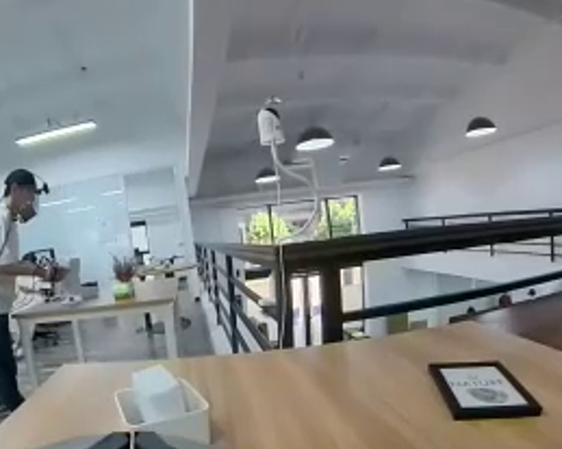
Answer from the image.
Operator: How far into the scene is pixel (261,87), counting from the camera? Measure in m. Answer in JSON.
Robot: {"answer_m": 5.37}
Operator: How far does pixel (70,287) lie from the point of view of this shot? Measure in m. Answer in JSON.
Robot: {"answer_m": 1.66}
Operator: Say the depth of pixel (302,393). Measure in m. Answer in JSON.
Robot: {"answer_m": 0.60}
Operator: Report the depth value at pixel (161,118). Measure in m. Answer in JSON.
Robot: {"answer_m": 5.07}
